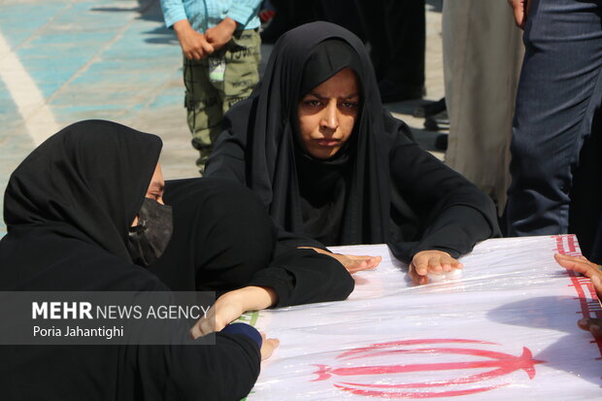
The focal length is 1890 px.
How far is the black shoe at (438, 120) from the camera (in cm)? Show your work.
Edge pixels: (423, 122), (449, 122)
Actual size across the line of sight ≈ 15.5 cm
Apparent size = 449 - 423 = 26 px
Distance = focal length × actual size / apparent size = 1890 × 15.5 / 26 = 1126.7 cm
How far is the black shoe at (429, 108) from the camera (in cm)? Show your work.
Edge pixels: (412, 115), (445, 103)
Actual size across the line of sight ≈ 22.3 cm
Apparent size = √((445 - 412)² + (115 - 103)²) = 35 px
Distance = focal length × actual size / apparent size = 1890 × 22.3 / 35 = 1204.2 cm
